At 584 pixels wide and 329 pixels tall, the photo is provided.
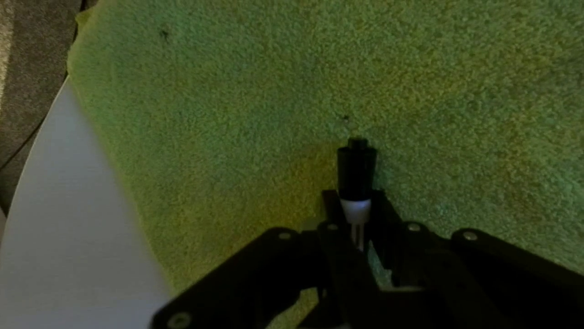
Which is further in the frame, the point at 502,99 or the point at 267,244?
the point at 502,99

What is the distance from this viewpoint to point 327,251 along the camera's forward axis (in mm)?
107

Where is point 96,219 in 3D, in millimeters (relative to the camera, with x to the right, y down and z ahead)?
(-141, 38, 240)

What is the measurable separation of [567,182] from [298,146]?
11.9 cm

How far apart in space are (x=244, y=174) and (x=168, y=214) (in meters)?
0.065

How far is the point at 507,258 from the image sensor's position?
10.7 centimetres

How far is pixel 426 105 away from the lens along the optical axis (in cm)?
15.0

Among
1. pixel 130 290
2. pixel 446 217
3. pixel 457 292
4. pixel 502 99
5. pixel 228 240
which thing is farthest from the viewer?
pixel 130 290

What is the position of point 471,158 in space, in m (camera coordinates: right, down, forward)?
(0.081, -0.003, 0.151)

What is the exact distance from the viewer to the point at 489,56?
5.42 inches

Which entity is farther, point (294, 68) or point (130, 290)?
point (130, 290)

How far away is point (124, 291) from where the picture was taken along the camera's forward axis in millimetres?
253

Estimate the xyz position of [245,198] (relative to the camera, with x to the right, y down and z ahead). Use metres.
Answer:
(-0.028, 0.019, 0.195)

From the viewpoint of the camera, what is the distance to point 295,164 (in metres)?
0.179

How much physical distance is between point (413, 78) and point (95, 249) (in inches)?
9.71

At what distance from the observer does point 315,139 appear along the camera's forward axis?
17.1cm

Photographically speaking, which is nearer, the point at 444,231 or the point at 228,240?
the point at 444,231

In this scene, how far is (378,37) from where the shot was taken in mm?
148

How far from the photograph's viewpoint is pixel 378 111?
0.157 m

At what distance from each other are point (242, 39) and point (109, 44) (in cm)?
8.4

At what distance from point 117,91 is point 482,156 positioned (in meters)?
0.201

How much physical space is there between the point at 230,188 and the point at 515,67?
5.90 inches

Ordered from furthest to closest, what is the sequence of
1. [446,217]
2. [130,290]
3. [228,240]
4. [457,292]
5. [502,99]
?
[130,290], [228,240], [446,217], [502,99], [457,292]
